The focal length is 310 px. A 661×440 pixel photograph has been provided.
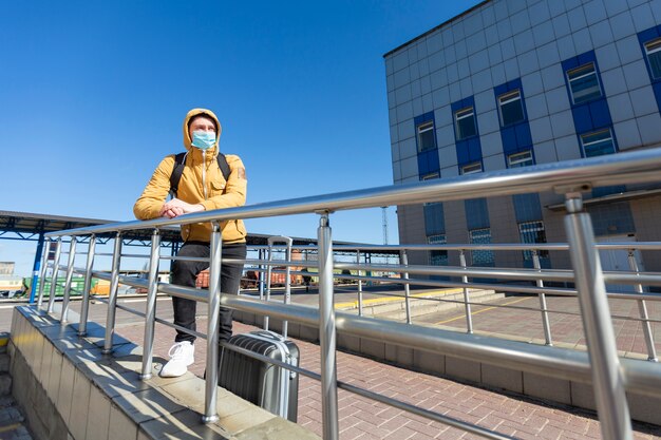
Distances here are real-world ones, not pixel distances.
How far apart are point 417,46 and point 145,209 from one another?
22.5m

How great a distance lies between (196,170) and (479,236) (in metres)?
16.6

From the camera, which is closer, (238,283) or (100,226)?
(238,283)

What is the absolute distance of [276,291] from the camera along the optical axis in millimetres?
16062

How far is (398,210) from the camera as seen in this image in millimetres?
20172

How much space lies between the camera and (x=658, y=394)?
571 millimetres

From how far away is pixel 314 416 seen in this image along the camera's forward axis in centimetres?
256

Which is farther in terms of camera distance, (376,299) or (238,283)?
(376,299)

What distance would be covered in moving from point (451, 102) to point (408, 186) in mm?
19857

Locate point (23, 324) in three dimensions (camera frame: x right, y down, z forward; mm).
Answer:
(-3836, 1307, 3820)

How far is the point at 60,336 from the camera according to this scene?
2.97m

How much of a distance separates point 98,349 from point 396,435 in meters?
2.52

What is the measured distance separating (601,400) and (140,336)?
6101mm

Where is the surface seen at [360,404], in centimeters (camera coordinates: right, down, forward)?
(27, 167, 276)

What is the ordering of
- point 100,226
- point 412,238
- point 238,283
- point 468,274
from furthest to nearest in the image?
1. point 412,238
2. point 100,226
3. point 238,283
4. point 468,274

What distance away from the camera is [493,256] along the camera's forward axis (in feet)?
50.4

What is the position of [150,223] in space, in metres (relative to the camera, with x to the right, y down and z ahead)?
(-1.22, 0.02, 2.06)

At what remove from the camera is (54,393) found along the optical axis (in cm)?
253

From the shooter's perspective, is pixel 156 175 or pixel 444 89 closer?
pixel 156 175

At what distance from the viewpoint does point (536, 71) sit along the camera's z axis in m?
15.4

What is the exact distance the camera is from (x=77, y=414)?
208cm

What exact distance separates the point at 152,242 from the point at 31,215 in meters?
17.8

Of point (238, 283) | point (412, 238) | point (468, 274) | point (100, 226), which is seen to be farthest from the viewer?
point (412, 238)
